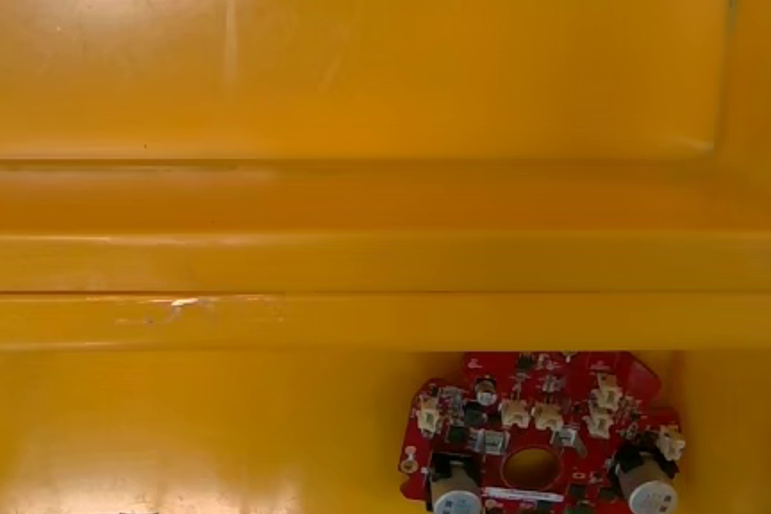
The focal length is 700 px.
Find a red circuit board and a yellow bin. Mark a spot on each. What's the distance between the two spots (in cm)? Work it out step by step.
Red circuit board: pixel (555, 432), depth ≈ 23.2 cm
Yellow bin: pixel (231, 68), depth ≈ 21.7 cm
Gap across the image ≈ 15.8 cm
Depth gap = 23.2 - 21.7 = 1.5 cm
Straight-line distance = sqrt(gap across the image^2 + depth gap^2) = sqrt(15.8^2 + 1.5^2) = 15.9 cm
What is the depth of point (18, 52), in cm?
21.6
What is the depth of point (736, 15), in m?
0.211
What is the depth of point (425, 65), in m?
0.216
